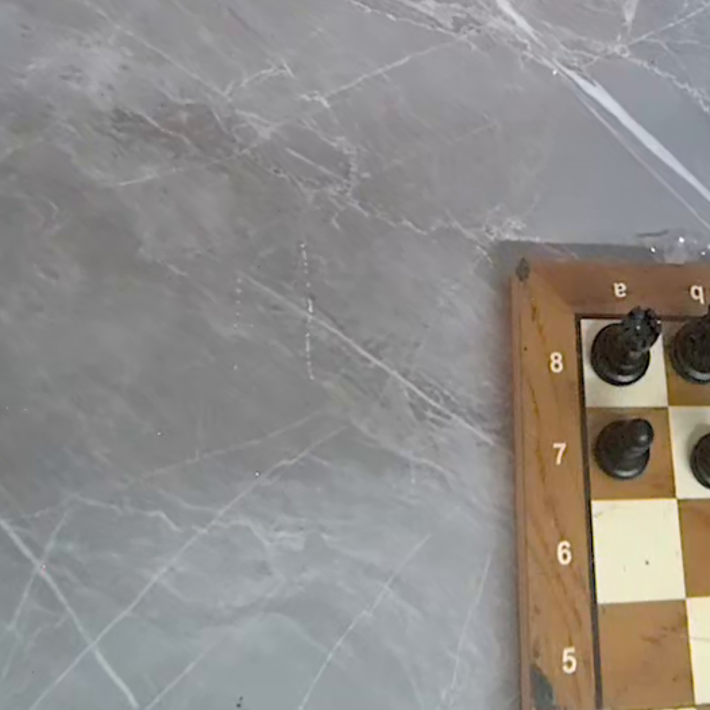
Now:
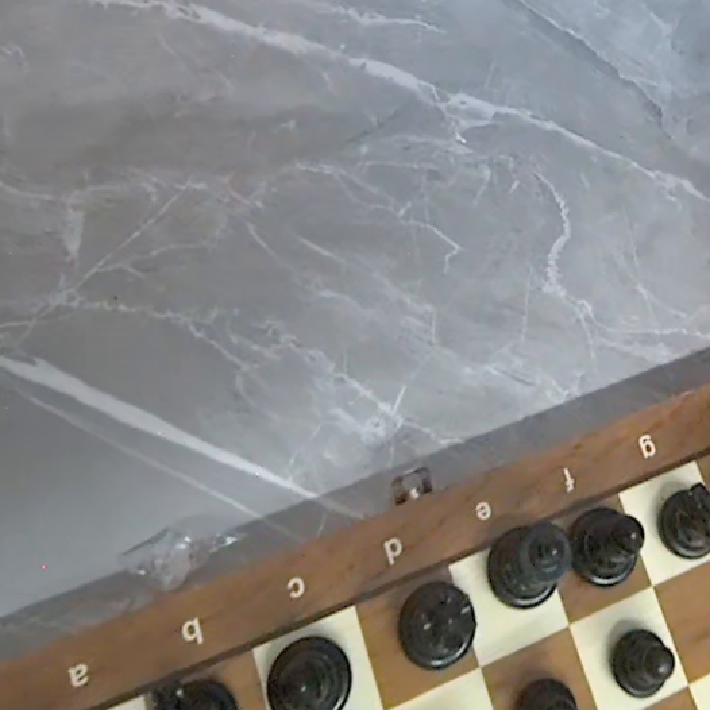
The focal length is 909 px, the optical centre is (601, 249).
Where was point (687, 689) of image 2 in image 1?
out of view
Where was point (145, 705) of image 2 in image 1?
[661, 328]
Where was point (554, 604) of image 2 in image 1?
out of view
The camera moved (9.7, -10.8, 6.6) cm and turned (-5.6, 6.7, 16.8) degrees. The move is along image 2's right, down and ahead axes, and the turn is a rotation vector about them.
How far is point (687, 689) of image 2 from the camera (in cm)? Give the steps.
Match in image 1: out of view, so can't triangulate
Estimated depth ≈ 24.7 cm
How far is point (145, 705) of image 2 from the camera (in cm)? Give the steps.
Match in image 1: (661, 328)
Lens distortion: small, but non-square pixels can throw off triangulation
Estimated depth ≈ 21.7 cm
